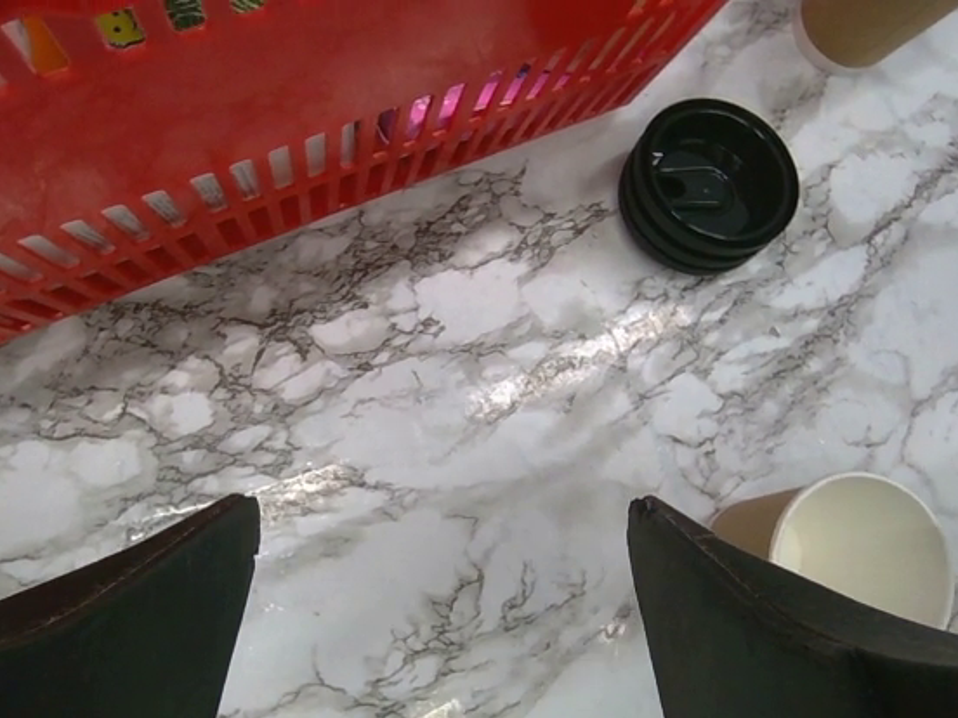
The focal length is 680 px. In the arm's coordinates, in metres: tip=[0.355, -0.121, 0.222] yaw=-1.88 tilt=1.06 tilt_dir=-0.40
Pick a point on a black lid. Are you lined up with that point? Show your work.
Black lid: at (710, 189)
Spot straight below the gripper: (392, 529)
Error right in the picture: about 0.167 m
Error up in the picture: about 0.183 m
Picture right, in the arm's axes = (cos(yaw), sin(yaw)) = (cos(-1.88), sin(-1.88)) = (-0.304, -0.953)
Picture up, in the arm's axes = (-sin(yaw), cos(yaw)) = (0.953, -0.304)
Move = error right * picture right + error up * picture up = 0.167 * (-0.304, -0.953) + 0.183 * (0.953, -0.304) = (0.124, -0.215) m
Target = tip + move = (0.355, -0.121) + (0.124, -0.215) = (0.479, -0.336) m
Distance to move = sqrt(0.124^2 + (-0.215)^2) = 0.248 m
Lined up (within 0.02 m)? 0.248 >= 0.02, so no
